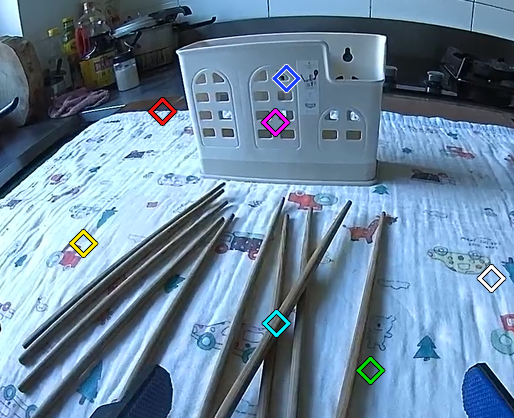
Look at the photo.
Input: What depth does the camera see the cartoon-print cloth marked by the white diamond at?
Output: 22.2 centimetres.
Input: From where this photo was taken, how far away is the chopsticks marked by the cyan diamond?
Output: 20.6 centimetres.
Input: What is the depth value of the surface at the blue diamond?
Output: 30.6 centimetres.
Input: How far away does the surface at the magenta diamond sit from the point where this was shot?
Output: 33.5 centimetres.
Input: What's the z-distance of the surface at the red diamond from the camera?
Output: 65.4 centimetres.
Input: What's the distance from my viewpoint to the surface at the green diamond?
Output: 18.1 centimetres.
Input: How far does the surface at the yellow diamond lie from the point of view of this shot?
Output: 32.3 centimetres.
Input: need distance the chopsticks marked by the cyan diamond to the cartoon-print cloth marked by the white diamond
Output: 16.3 centimetres.
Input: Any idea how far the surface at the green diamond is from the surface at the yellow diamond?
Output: 28.1 centimetres.
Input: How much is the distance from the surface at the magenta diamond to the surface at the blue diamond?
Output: 4.6 centimetres.
